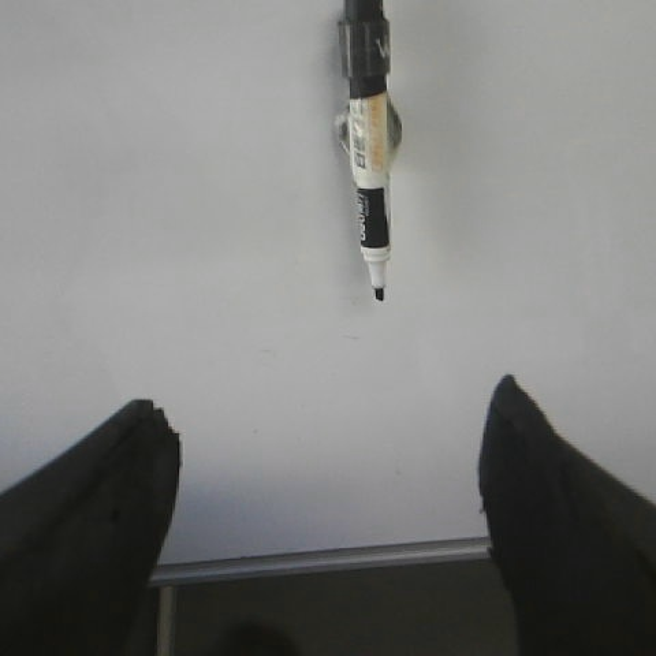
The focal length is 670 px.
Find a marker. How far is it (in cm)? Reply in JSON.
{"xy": [372, 116], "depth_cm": 28.5}
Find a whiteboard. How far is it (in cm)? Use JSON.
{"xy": [123, 224], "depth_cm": 33.4}
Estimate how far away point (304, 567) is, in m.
0.445
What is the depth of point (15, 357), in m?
0.369
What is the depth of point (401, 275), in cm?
34.9
